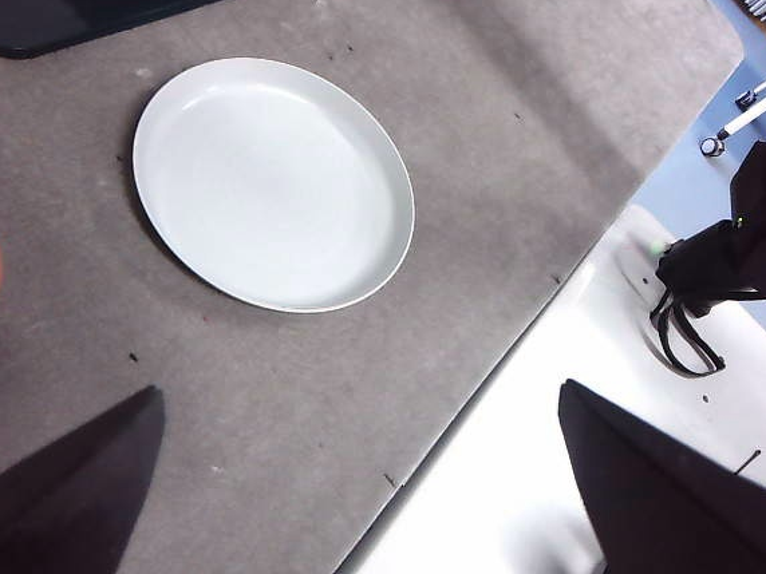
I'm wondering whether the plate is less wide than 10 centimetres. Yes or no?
no

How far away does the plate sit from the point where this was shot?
40.4 centimetres

